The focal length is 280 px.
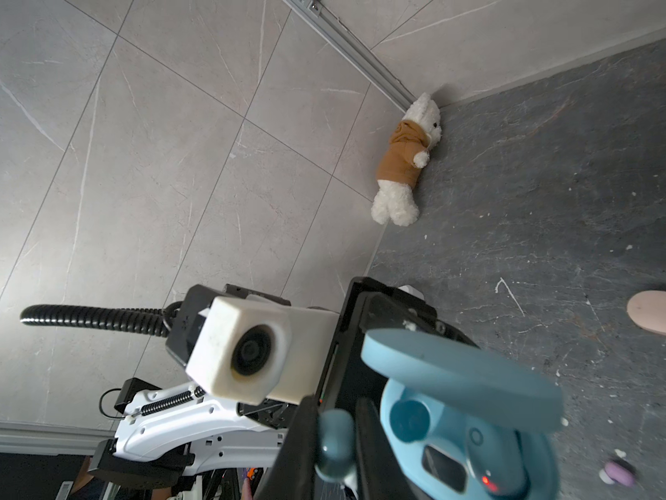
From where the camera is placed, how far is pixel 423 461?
98 mm

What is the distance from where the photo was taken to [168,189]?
2.002 ft

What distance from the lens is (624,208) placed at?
0.36 meters

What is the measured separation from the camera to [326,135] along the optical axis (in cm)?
74.2

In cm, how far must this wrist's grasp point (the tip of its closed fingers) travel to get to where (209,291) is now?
6.8

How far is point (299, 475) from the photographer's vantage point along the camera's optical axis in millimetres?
64

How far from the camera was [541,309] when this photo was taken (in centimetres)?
39.5

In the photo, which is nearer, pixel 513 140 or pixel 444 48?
pixel 513 140

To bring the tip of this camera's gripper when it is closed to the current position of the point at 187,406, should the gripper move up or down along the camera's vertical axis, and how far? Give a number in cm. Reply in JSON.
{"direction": "down", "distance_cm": 11.2}

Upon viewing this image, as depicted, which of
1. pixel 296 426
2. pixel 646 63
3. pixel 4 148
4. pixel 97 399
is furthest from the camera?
pixel 97 399

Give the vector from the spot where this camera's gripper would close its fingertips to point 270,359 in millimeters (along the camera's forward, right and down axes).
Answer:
(20, -26, -9)

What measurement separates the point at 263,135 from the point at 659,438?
2.522ft

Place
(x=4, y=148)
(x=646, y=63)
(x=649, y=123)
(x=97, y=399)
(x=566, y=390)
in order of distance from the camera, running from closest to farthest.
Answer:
1. (x=566, y=390)
2. (x=649, y=123)
3. (x=646, y=63)
4. (x=4, y=148)
5. (x=97, y=399)

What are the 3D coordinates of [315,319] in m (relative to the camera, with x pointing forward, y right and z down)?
(0.152, -0.009, 0.035)

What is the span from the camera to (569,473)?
31.4cm

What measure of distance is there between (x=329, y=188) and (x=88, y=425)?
0.75 meters

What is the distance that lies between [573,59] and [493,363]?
657mm

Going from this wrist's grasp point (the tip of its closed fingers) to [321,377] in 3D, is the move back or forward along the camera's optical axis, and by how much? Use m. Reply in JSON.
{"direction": "forward", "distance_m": 0.063}

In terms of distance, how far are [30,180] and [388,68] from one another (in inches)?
31.89

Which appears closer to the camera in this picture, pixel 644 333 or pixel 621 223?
pixel 644 333

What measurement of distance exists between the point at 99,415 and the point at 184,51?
2.475ft

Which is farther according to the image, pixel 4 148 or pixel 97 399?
pixel 97 399

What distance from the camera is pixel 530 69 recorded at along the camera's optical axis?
1.817ft

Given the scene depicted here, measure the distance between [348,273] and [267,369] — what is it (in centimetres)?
72.9

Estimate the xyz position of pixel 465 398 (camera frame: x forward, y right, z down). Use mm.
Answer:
(69, 33, 34)

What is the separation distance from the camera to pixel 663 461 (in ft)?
0.87

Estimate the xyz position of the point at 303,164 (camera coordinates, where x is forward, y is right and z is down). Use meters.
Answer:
(0.728, -0.077, -0.207)
